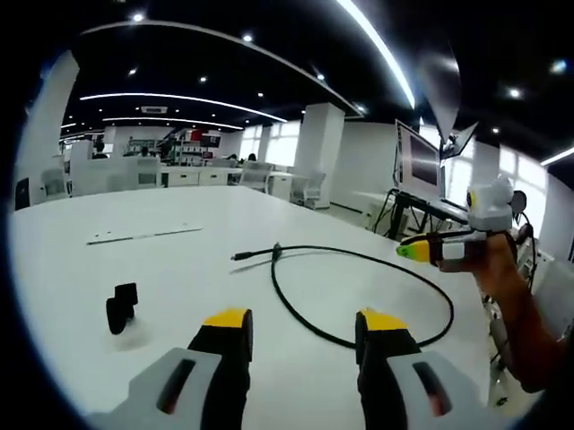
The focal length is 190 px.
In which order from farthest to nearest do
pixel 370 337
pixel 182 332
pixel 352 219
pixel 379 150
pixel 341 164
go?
pixel 341 164, pixel 379 150, pixel 352 219, pixel 182 332, pixel 370 337

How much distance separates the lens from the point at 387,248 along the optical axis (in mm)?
464

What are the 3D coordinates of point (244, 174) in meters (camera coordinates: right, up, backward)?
(-0.742, 0.622, -2.428)

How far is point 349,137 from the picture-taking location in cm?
518.6

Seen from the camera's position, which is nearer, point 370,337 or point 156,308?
point 370,337

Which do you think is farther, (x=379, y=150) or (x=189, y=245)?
(x=379, y=150)

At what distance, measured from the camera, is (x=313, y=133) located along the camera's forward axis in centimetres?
417.8

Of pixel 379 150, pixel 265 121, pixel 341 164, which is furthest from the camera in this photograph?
pixel 265 121

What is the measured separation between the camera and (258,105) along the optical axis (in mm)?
4829

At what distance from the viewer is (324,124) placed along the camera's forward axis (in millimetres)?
3934

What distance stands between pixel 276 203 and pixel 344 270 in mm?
507

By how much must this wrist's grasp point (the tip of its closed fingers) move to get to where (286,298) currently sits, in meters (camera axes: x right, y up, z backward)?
(-0.014, -0.052, -0.108)

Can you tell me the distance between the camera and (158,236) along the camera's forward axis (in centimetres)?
31.2

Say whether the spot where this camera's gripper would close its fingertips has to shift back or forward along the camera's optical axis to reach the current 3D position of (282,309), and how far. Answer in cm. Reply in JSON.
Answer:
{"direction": "forward", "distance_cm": 8.6}

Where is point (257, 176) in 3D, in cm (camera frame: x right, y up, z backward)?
(-58.9, 61.6, -259.5)

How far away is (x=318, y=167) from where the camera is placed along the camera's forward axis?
418.0 cm

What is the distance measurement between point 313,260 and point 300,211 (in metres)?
0.374

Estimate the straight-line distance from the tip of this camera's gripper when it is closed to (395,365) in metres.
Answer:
0.084

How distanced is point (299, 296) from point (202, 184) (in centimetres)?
233.2

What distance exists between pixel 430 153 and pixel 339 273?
2.206 feet

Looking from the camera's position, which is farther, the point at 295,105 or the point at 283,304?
the point at 295,105

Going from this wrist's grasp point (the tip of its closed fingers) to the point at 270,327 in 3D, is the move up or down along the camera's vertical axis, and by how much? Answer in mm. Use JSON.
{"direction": "down", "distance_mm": 65}

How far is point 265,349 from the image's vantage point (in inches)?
5.80

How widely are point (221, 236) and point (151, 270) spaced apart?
186mm

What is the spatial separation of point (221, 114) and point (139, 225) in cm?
687.5

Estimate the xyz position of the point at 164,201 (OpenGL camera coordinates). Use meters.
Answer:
(-0.495, 0.070, -0.563)

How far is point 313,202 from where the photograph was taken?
3.759 metres
